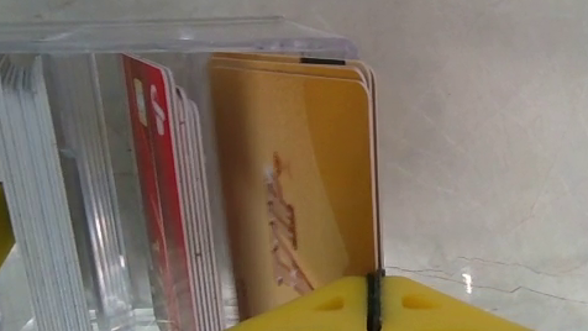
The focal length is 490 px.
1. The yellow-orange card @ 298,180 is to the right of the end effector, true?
nope
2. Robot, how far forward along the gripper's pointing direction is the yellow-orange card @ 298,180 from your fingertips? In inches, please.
The yellow-orange card @ 298,180 is 0.9 inches ahead.
